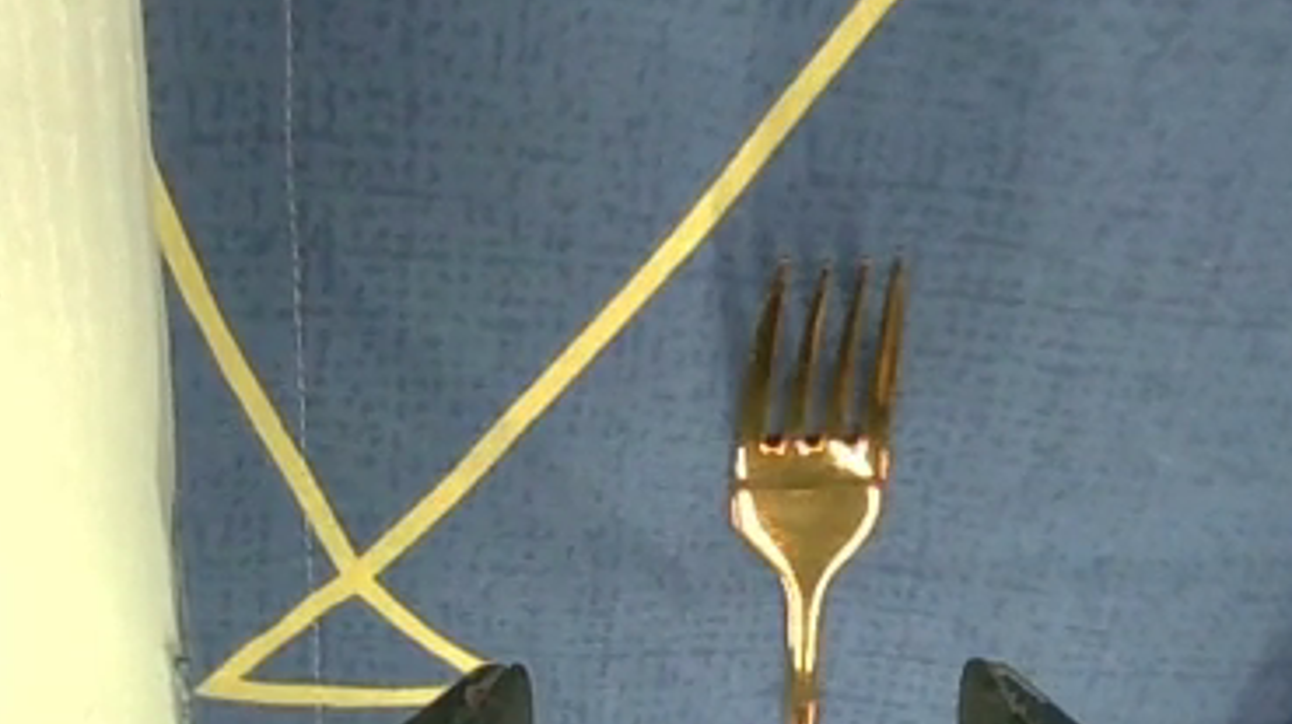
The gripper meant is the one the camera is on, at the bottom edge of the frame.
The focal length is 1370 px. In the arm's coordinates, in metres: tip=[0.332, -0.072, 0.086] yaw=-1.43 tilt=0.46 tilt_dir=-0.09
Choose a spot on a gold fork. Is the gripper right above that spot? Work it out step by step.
Gold fork: at (810, 466)
Going straight down, the gripper lands at: (697, 469)
Gap right in the picture ~ 0.017 m
Gap up in the picture ~ 0.000 m
Picture right, in the arm's axes = (cos(yaw), sin(yaw)) = (cos(-1.43), sin(-1.43)) = (0.140, -0.990)
Picture up, in the arm's axes = (-sin(yaw), cos(yaw)) = (0.990, 0.140)
Move = gap right * picture right + gap up * picture up = 0.017 * (0.140, -0.990) + 0.000 * (0.990, 0.140) = (0.002, -0.017) m
New position = tip + move = (0.332, -0.072) + (0.002, -0.017) = (0.334, -0.089) m
Distance to move = sqrt(0.002**2 + (-0.017)**2) = 0.017 m
Lined up (within 0.02 m)? 0.017 < 0.02, so yes
